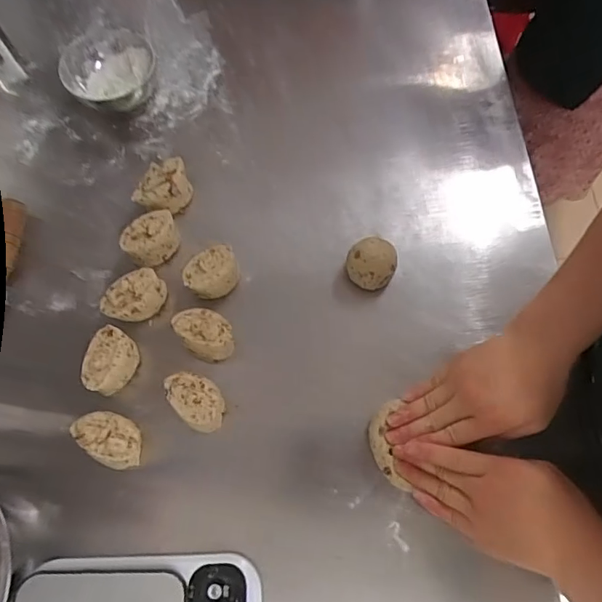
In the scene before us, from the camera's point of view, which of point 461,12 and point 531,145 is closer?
point 461,12

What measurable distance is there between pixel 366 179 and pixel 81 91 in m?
0.352

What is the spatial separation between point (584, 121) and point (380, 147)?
561 millimetres

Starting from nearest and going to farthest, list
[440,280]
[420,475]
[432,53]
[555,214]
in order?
[420,475], [440,280], [432,53], [555,214]

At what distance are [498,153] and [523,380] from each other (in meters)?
0.312

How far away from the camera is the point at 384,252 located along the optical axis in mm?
470

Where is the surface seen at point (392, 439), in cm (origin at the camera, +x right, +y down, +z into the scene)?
(8.4, 12.7, 43.5)

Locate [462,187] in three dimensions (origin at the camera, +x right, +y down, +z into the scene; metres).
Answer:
(0.189, -0.133, 0.557)

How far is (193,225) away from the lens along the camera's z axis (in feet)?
1.792

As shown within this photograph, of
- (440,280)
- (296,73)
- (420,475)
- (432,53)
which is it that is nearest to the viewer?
(420,475)

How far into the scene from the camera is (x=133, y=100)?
555 mm

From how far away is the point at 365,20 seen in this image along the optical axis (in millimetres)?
788

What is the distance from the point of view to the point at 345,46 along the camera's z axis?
2.568 ft

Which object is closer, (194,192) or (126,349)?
(126,349)

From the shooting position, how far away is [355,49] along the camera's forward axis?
79.4 cm

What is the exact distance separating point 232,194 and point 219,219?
0.034 m

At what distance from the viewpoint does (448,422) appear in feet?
1.384

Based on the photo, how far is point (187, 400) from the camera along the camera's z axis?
428 millimetres

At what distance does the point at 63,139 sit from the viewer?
574 mm

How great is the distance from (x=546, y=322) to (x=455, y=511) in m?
0.177

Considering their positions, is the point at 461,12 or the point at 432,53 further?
the point at 432,53

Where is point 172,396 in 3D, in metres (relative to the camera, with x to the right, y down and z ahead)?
(-0.117, 0.087, 0.432)

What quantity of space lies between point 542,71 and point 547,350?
876mm
